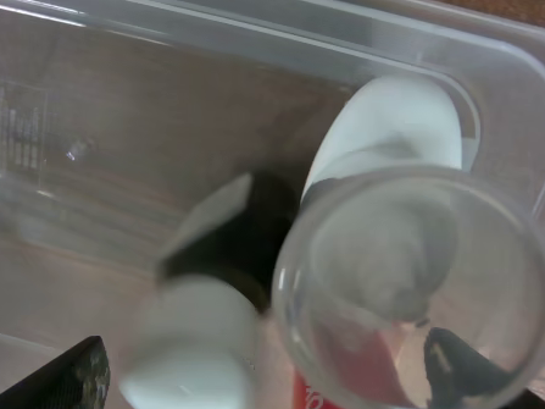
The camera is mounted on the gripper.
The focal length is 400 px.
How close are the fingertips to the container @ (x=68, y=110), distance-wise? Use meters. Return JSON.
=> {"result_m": 0.155}
